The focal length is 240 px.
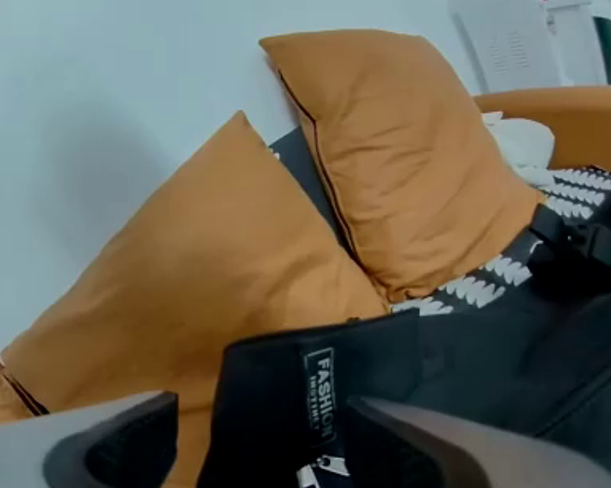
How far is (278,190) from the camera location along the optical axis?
30.7 centimetres

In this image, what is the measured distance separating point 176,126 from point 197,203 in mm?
237

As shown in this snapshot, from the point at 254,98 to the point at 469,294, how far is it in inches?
19.78

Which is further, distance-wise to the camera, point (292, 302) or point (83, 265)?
point (83, 265)

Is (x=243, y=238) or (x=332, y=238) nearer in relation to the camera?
(x=243, y=238)

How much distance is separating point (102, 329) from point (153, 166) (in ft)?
1.00

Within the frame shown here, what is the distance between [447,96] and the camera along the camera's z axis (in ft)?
1.30

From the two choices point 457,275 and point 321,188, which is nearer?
point 457,275

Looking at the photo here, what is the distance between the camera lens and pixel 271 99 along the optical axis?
1.513 feet

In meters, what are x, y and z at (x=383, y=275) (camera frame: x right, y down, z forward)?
(0.118, 0.045, 0.360)

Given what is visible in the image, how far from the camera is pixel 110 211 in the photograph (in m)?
0.35

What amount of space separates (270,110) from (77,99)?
36.9 centimetres

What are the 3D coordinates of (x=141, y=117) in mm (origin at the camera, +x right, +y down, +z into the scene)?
(-281, -241, 351)

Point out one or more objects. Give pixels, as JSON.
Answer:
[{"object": "backpack", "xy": [287, 399]}]

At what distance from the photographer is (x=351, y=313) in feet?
1.03

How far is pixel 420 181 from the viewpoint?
0.36 metres

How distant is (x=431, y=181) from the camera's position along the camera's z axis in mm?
362

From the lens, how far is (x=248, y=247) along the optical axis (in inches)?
10.48
